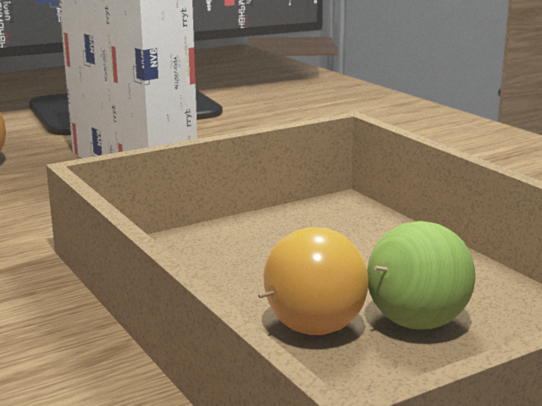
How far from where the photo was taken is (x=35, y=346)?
57.3 cm

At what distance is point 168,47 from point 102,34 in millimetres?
77

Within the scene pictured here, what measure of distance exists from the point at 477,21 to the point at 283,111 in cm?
283.8

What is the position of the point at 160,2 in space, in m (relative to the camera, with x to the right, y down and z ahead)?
(-0.100, -0.181, 0.791)

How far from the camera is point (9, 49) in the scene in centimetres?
104.0

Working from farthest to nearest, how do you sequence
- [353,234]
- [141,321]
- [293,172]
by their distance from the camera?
[293,172]
[353,234]
[141,321]

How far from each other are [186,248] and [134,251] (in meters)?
0.166

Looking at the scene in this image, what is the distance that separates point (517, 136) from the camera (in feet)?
3.317

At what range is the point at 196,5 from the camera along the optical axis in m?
1.117

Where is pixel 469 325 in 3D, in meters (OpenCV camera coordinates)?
(0.134, 0.083, 0.591)

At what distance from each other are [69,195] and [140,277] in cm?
13.2

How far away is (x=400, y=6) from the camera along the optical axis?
397.7 centimetres

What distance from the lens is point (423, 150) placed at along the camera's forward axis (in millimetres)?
737

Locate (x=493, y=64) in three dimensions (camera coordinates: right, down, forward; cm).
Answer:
(95.0, -59.2, 374.6)

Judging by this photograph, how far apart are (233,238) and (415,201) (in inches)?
6.39

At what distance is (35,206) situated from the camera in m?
0.809

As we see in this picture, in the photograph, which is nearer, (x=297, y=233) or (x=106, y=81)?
(x=297, y=233)

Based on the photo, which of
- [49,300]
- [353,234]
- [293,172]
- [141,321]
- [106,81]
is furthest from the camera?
[106,81]

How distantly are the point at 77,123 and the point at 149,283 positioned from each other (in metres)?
0.438

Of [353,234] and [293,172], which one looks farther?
[293,172]

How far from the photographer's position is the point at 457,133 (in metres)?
1.025

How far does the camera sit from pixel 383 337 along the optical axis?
57.6cm
